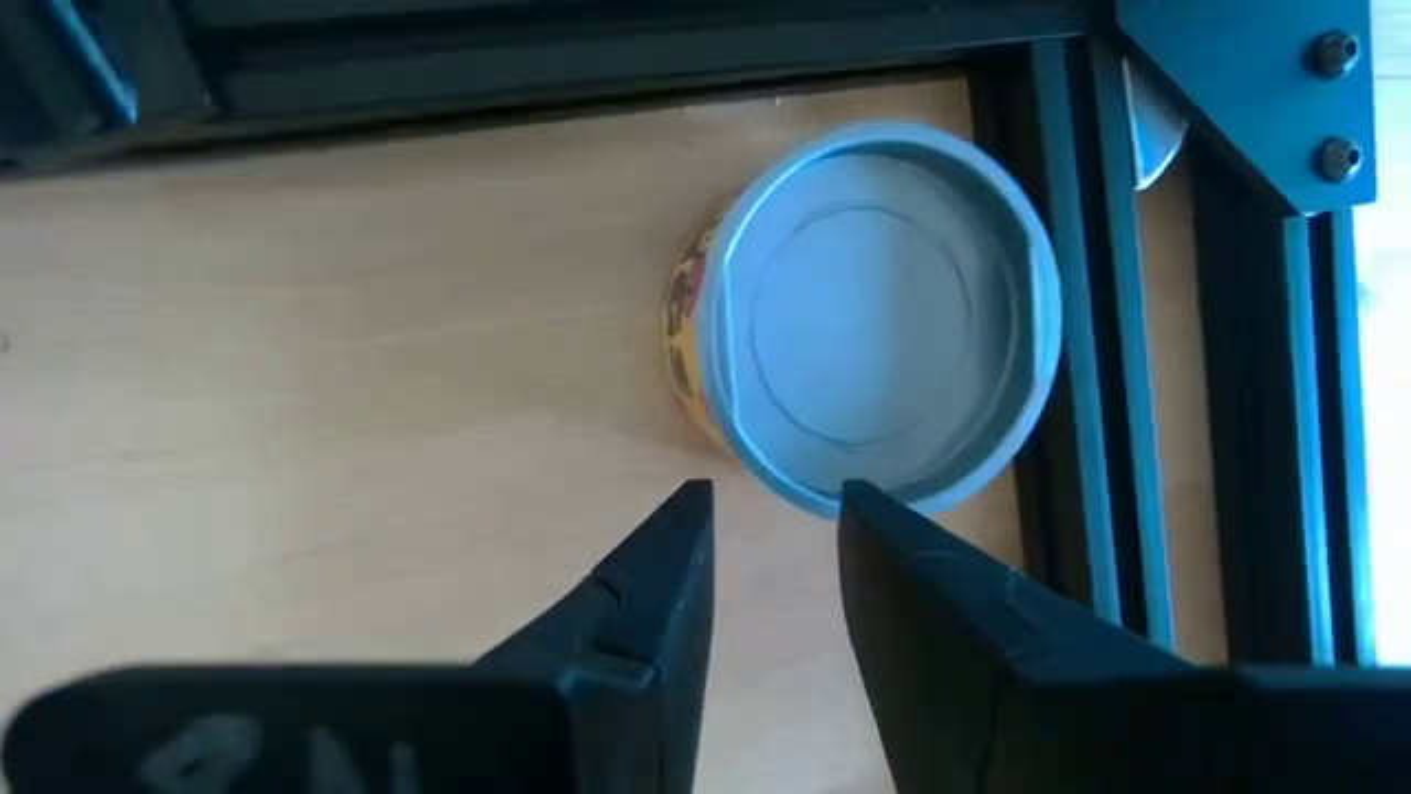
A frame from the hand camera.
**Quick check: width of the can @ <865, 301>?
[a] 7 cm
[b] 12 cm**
a

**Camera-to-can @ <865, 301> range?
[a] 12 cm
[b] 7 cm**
a

